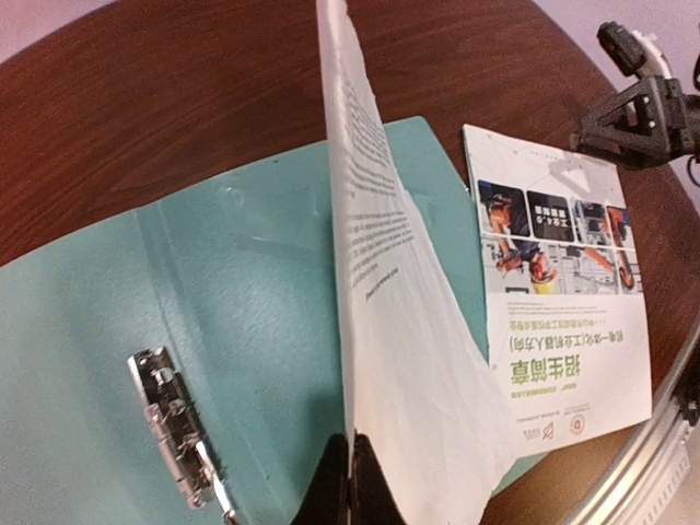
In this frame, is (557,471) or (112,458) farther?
(557,471)

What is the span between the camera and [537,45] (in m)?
0.394

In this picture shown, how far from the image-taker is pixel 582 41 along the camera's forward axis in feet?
1.369

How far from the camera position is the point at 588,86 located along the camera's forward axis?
0.390 m

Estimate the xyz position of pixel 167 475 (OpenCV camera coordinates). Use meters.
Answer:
(-0.118, 0.145, 0.196)

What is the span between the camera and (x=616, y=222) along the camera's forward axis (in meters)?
0.325

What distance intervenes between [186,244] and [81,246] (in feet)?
0.286

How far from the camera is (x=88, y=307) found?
219mm

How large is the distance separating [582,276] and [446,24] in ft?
1.033

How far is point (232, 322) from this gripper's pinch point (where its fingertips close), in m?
0.163

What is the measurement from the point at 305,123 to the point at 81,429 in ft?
0.956

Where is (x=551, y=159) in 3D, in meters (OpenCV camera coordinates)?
(0.207, -0.098, 0.330)

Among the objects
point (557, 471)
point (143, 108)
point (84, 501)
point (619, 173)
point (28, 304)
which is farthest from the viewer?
point (619, 173)

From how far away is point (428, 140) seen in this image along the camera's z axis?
1.004ft

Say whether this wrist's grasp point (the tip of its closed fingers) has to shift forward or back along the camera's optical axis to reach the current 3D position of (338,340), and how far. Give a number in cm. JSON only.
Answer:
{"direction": "forward", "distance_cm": 15.2}

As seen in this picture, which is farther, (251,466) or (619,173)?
(619,173)

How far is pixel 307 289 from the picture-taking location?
0.823 feet

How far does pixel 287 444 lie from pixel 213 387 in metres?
0.060

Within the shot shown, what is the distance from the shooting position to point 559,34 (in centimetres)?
41.9

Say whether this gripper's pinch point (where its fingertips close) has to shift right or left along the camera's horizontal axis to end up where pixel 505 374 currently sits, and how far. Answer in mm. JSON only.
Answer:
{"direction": "right", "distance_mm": 119}

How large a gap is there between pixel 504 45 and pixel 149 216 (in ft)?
1.402

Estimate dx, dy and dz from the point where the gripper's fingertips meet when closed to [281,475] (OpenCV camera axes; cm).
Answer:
(-4.3, 9.0, 11.9)

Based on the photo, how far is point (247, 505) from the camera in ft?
0.658

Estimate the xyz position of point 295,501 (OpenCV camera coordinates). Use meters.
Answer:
(-0.034, 0.162, 0.207)

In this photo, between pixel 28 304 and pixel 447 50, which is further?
pixel 447 50

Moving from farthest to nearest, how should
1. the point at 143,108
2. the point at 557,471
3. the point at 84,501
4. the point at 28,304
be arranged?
1. the point at 143,108
2. the point at 557,471
3. the point at 28,304
4. the point at 84,501

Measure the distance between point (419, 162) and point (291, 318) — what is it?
16.2 centimetres
